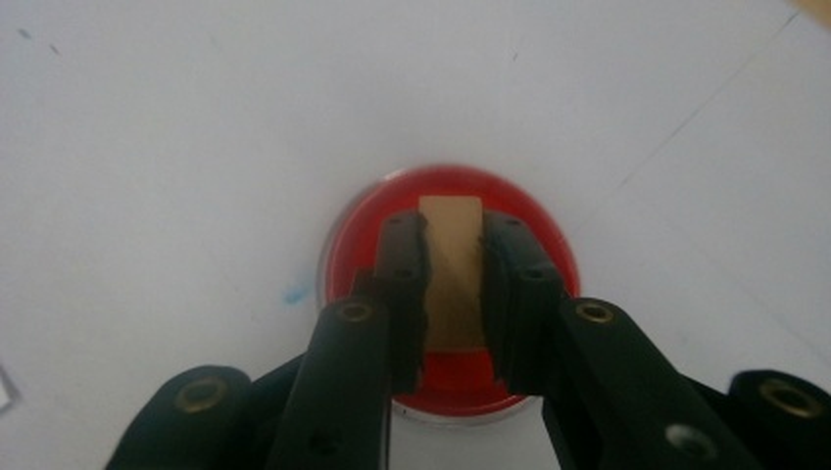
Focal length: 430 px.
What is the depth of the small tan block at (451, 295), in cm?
10.3
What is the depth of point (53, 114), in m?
0.15
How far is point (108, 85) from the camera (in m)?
0.15
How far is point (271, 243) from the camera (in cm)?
13.9
